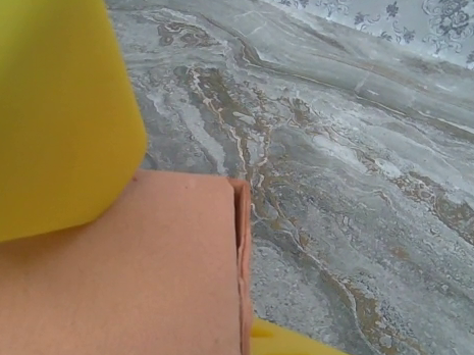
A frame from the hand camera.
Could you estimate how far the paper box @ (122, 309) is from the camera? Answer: Its depth is about 2.2 inches.
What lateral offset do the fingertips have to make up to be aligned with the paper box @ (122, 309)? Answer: It's 0.5 inches left.
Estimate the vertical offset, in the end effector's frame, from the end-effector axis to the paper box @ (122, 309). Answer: I'd say 1.3 inches up.
